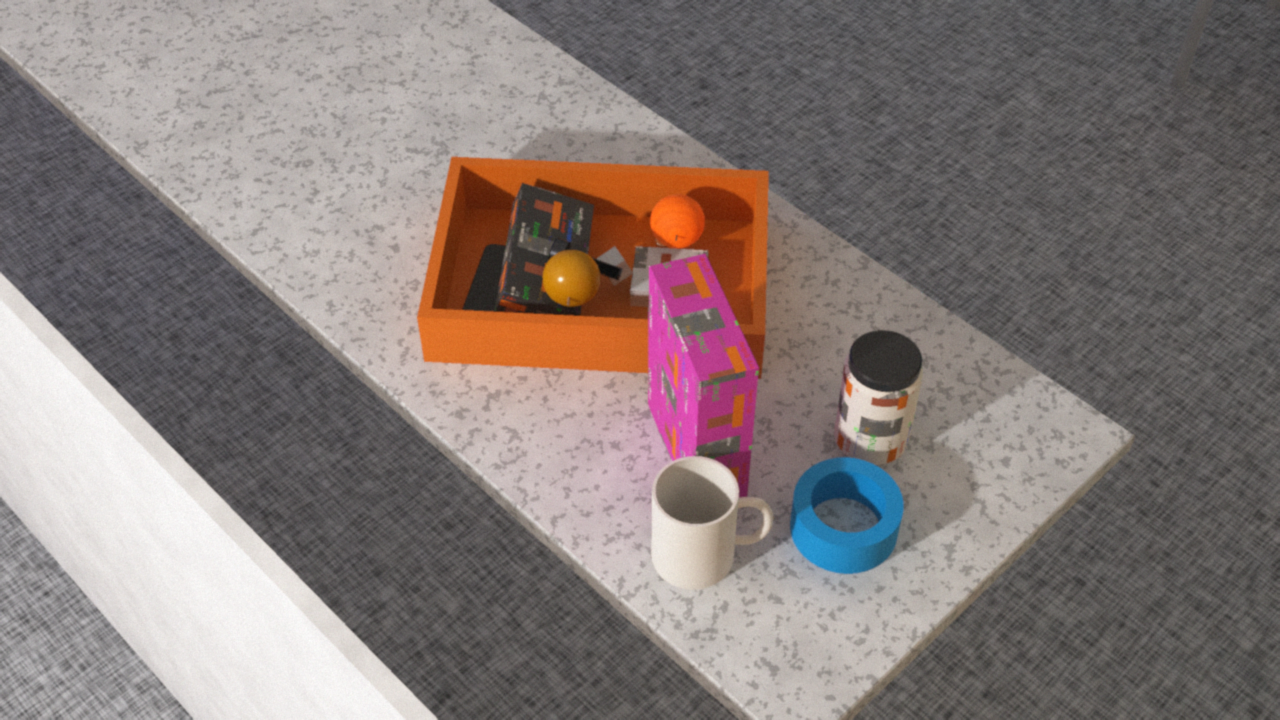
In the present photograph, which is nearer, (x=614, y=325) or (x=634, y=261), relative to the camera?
(x=614, y=325)

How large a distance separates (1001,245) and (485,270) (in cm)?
144.0

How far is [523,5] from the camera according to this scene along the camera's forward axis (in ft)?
11.395

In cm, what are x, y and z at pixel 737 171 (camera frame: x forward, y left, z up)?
(186.6, -11.6, 22.4)

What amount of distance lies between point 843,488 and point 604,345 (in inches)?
12.08

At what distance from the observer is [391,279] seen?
1855 mm

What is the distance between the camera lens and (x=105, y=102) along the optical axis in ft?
6.765

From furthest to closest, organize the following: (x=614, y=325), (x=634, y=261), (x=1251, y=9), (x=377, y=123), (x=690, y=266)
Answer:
(x=1251, y=9) > (x=377, y=123) > (x=634, y=261) > (x=614, y=325) > (x=690, y=266)

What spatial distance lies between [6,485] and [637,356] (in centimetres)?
125.3

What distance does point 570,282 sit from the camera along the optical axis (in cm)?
172.0

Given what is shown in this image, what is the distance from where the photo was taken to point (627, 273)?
181.5 centimetres

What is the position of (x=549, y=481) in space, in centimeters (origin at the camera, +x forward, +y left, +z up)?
(166.5, 9.6, -12.9)

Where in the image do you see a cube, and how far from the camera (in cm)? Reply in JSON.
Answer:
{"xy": [616, 261], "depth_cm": 180.2}

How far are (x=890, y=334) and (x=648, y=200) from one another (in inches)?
16.15

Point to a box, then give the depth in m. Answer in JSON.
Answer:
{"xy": [700, 368], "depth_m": 1.476}

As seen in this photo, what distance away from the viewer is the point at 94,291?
2.914 m

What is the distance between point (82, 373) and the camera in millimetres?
1587

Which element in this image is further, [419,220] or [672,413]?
[419,220]

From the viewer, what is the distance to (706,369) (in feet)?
4.841
